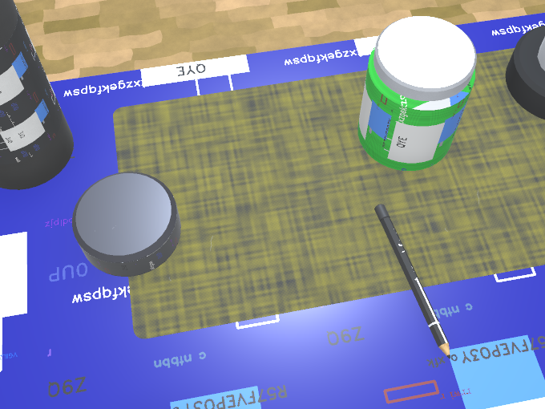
What's the z-distance of the can at pixel (127, 224) from the camera? Use mm. Format: JSON
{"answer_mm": 547}
Who is nearer to the camera, the surface at (138, 37) or the pencil at pixel (413, 280)? Format: JSON
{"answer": "pencil at pixel (413, 280)"}
What's the camera depth reading for the jar at pixel (415, 92)? Use mm. Format: JSON
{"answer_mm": 521}
whats closer to the camera the surface at (399, 249) or the surface at (151, 32)
Format: JSON
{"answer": "surface at (399, 249)"}
